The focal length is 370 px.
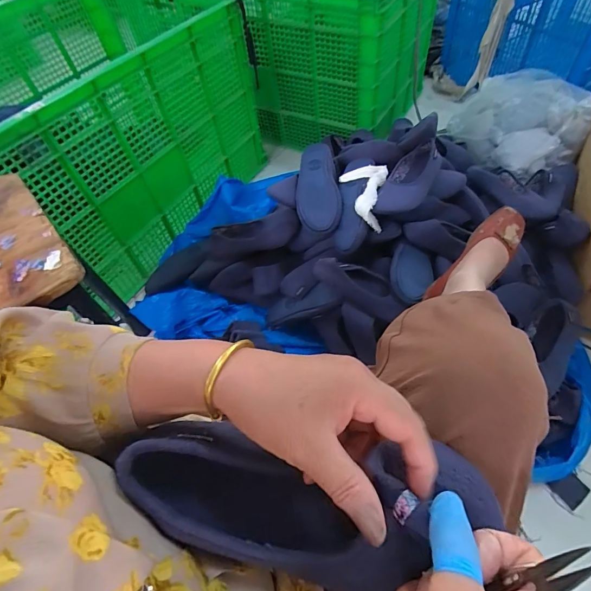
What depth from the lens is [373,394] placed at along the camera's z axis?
0.215 m

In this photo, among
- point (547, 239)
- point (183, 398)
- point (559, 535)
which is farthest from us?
point (547, 239)

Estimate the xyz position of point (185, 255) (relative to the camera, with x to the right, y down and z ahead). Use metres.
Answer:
(-0.326, -0.124, 1.126)

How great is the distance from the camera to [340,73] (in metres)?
1.156

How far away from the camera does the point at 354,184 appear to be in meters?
0.845

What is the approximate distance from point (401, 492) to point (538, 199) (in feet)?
3.092

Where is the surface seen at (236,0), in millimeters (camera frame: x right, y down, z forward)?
(-163, -824, 1005)

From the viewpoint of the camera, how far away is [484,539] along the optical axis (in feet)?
0.628

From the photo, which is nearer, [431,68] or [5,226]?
[5,226]

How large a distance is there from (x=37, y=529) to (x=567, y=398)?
0.864 meters

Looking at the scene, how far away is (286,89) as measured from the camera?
1291 mm

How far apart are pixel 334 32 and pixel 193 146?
53.1cm

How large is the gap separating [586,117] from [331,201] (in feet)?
3.026

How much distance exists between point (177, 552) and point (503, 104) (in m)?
1.537

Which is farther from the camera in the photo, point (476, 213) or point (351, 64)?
point (351, 64)

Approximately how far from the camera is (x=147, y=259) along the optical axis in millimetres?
1171

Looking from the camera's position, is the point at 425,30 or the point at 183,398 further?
the point at 425,30

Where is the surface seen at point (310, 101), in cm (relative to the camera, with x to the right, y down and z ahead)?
(5.8, -70.0, 129.3)

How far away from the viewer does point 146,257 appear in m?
1.165

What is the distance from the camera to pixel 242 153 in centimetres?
132.2

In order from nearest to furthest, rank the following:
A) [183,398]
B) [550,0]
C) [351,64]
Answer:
[183,398] → [351,64] → [550,0]

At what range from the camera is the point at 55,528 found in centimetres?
17.0

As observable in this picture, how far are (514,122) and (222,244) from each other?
1003mm
